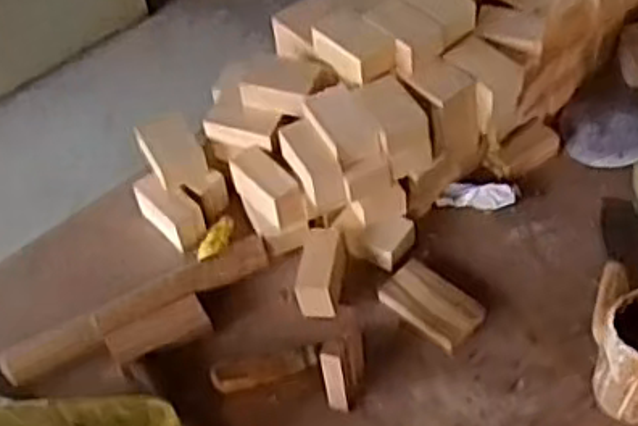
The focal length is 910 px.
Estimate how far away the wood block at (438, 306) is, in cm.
77.0
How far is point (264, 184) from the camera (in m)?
0.766
